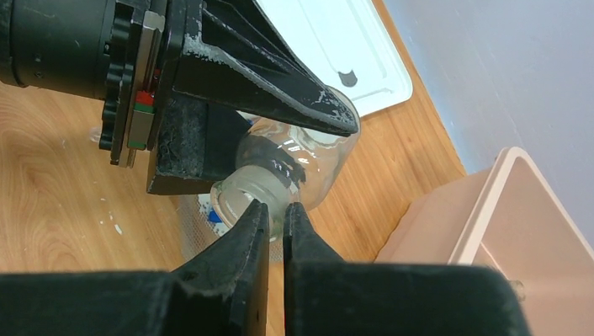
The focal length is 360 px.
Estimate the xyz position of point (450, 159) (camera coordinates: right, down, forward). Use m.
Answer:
(0.238, -0.013, 0.560)

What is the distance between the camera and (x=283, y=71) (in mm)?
153

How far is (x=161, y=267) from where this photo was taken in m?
0.29

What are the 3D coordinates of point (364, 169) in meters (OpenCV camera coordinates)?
(0.084, 0.002, 0.451)

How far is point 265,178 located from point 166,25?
0.224 feet

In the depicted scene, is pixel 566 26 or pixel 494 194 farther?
pixel 566 26

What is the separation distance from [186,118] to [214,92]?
0.06 meters

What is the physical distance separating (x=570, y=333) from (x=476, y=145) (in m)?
0.28

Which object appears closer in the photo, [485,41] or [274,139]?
[274,139]

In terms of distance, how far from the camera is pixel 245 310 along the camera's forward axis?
6.1 centimetres

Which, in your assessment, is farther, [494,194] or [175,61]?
[494,194]

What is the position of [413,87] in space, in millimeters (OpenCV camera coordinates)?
(181, -126, 562)

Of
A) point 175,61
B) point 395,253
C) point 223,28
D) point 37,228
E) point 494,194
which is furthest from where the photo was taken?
point 395,253

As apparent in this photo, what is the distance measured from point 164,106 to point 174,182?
0.05m

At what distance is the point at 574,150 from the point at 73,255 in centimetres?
57.1

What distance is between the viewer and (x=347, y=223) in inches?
16.17

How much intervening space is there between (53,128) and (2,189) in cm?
5.6

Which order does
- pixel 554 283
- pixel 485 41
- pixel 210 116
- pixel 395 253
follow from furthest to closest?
pixel 485 41
pixel 554 283
pixel 395 253
pixel 210 116

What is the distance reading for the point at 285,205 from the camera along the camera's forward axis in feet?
0.48

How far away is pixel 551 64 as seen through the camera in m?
0.46

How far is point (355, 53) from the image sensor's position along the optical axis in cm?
50.2

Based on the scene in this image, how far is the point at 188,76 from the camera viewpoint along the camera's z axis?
0.12m

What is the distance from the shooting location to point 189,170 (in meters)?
0.17
